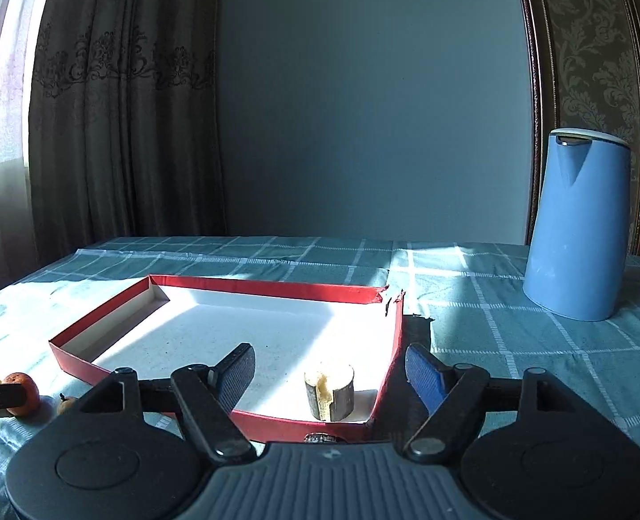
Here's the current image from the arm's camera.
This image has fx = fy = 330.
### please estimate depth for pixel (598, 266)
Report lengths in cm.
roughly 29.3 centimetres

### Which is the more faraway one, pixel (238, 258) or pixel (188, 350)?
pixel (238, 258)

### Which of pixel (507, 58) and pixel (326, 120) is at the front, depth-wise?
pixel (507, 58)

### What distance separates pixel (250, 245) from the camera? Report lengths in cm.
roughly 64.0 centimetres

